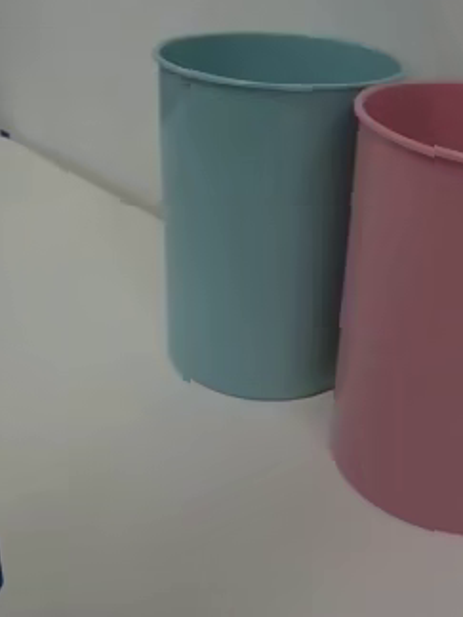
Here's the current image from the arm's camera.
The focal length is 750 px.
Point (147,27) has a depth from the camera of 71.9 centimeters.
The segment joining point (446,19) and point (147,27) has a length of 33.2 centimeters.
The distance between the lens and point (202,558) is 40.1 centimeters.
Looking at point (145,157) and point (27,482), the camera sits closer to point (27,482).
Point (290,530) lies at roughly 42.0 centimeters from the camera.
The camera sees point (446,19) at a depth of 48.0 centimeters.
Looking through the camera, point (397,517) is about 43.4 centimeters away.
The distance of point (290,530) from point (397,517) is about 6.6 centimeters.
